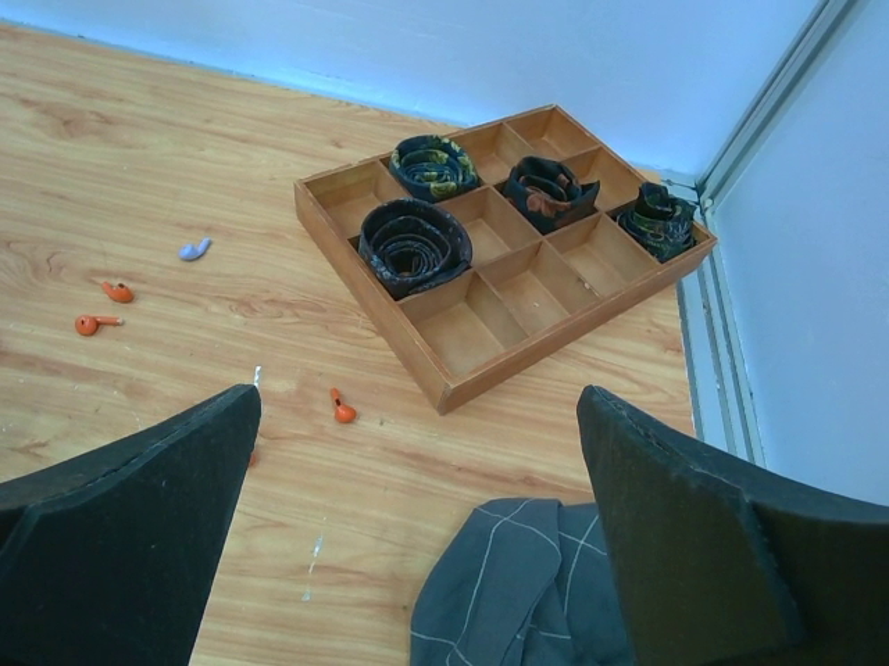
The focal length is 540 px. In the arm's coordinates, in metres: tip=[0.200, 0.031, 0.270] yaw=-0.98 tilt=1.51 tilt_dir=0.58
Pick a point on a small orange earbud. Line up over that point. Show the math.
Small orange earbud: at (343, 412)
Where the gripper would land: (370, 593)
Offset right in the image ≈ -0.030 m
Offset up in the image ≈ 0.127 m
Image right, in the arm's axes = (cos(yaw), sin(yaw)) = (cos(-0.98), sin(-0.98)) = (0.557, -0.830)
Image up, in the arm's axes = (-sin(yaw), cos(yaw)) = (0.830, 0.557)
Move = offset right × image right + offset up × image up = -0.030 × (0.557, -0.830) + 0.127 × (0.830, 0.557) = (0.089, 0.096) m
Goal = tip + move = (0.200, 0.031) + (0.089, 0.096) = (0.289, 0.127) m
Distance to move = √(0.089² + 0.096²) = 0.131 m
Lined up before the move (within 0.02 m)? 0.131 ≥ 0.02, so no
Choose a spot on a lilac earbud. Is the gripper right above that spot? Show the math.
Lilac earbud: at (189, 253)
Where the gripper would land: (370, 593)
Offset right in the image ≈ -0.188 m
Offset up in the image ≈ 0.279 m
Image right, in the arm's axes = (cos(yaw), sin(yaw)) = (cos(-0.98), sin(-0.98)) = (0.557, -0.830)
Image up, in the arm's axes = (-sin(yaw), cos(yaw)) = (0.830, 0.557)
Move = offset right × image right + offset up × image up = -0.188 × (0.557, -0.830) + 0.279 × (0.830, 0.557) = (0.127, 0.311) m
Goal = tip + move = (0.200, 0.031) + (0.127, 0.311) = (0.327, 0.342) m
Distance to move = √(0.127² + 0.311²) = 0.336 m
Lined up (within 0.02 m)? 0.336 ≥ 0.02, so no
